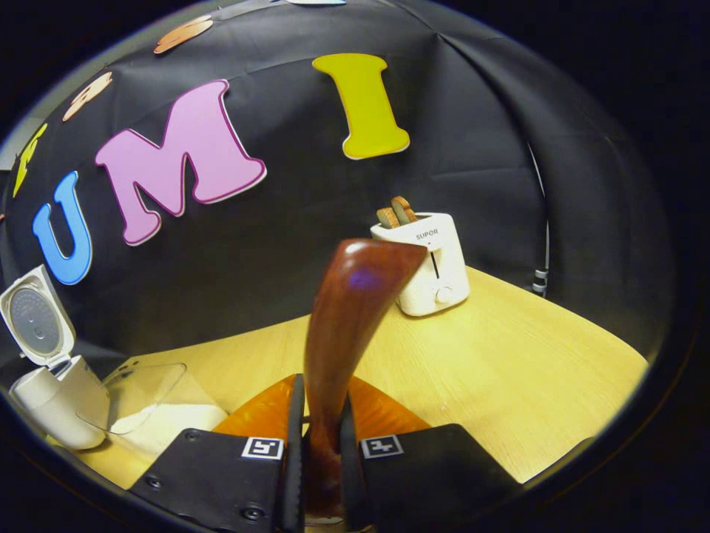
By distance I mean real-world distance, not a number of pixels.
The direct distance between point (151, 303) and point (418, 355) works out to 59.8 cm.
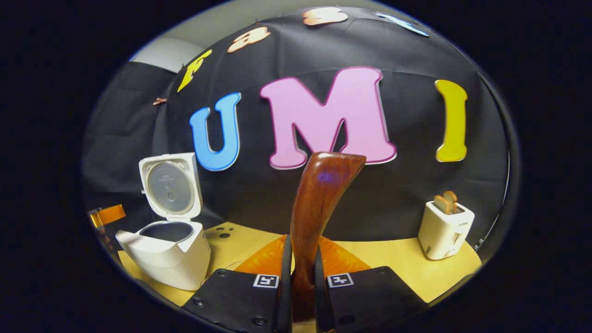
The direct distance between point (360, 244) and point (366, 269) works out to 49.8 cm.
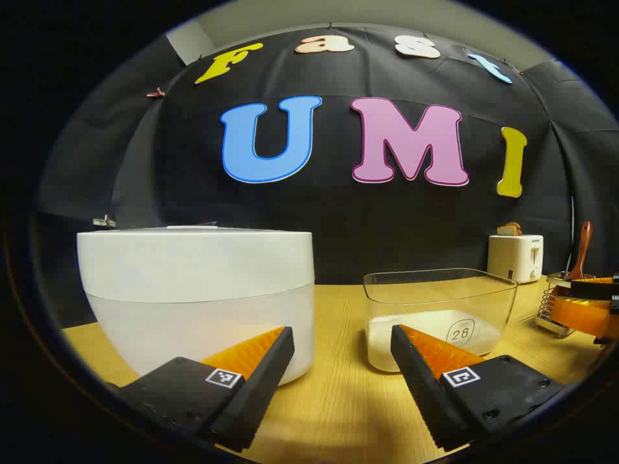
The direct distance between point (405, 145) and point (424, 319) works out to 51.4 cm.
